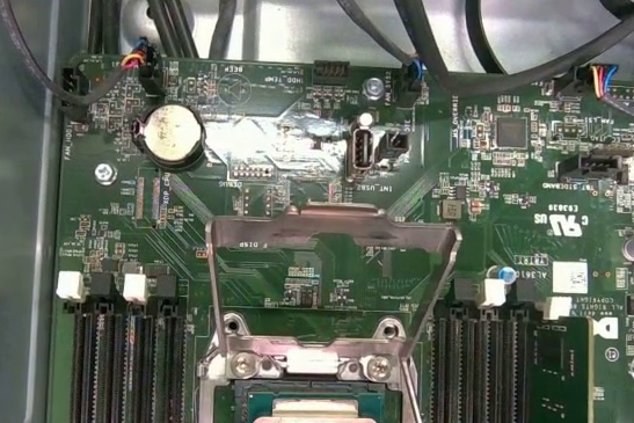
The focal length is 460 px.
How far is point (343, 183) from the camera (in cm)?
16.6
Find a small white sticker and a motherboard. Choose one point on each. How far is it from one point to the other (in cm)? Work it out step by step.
Small white sticker: at (569, 275), depth ≈ 16.8 cm
Motherboard: at (340, 201), depth ≈ 16.7 cm
Gap in the image plane ≈ 8.9 cm
Depth gap = 16.8 − 16.7 = 0.1 cm
Straight-line distance = √(gap in the image plane² + depth gap²) = √(8.9² + 0.1²) = 8.9 cm
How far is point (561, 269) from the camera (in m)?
0.168
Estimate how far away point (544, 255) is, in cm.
16.8
